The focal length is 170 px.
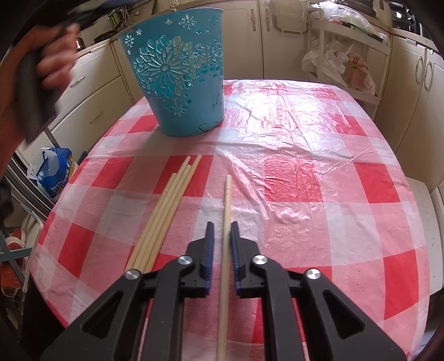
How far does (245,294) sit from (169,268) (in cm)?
3.8

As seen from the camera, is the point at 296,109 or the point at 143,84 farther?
the point at 296,109

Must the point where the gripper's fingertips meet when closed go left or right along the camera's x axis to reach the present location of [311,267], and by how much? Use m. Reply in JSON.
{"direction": "right", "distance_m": 0.064}

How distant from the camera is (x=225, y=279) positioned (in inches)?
4.32

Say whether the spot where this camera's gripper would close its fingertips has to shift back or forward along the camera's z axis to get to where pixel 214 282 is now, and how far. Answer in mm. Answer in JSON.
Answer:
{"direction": "back", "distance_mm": 20}

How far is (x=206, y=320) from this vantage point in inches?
3.59

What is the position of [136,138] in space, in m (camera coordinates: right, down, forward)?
(-0.138, -0.077, 0.241)

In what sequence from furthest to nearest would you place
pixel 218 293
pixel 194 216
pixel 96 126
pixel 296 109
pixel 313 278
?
pixel 96 126 > pixel 296 109 > pixel 194 216 > pixel 218 293 > pixel 313 278

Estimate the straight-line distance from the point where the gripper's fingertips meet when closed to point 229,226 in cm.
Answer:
0.9

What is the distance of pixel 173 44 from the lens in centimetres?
11.8

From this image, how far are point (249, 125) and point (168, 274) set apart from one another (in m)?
0.205

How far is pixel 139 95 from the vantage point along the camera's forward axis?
1201 millimetres

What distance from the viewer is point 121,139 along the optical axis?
0.247 m

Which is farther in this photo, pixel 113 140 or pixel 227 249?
pixel 113 140

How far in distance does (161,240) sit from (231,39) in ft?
3.422

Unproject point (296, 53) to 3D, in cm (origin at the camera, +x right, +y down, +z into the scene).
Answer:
(39.3, -70.9, 64.6)

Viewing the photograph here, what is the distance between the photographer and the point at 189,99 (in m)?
0.178

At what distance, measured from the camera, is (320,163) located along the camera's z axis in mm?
164

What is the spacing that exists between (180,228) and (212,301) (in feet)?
0.220

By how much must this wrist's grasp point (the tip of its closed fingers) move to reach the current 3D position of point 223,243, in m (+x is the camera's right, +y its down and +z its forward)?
(-0.001, 0.008, -0.001)

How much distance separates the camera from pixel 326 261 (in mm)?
103

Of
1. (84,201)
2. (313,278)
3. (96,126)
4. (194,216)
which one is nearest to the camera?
(313,278)

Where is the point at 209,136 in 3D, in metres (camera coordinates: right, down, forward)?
(-0.018, -0.064, 0.216)

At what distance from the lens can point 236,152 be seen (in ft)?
0.623

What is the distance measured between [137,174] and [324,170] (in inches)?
8.40

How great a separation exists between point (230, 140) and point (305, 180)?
102mm

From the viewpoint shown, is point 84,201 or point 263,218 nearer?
point 263,218
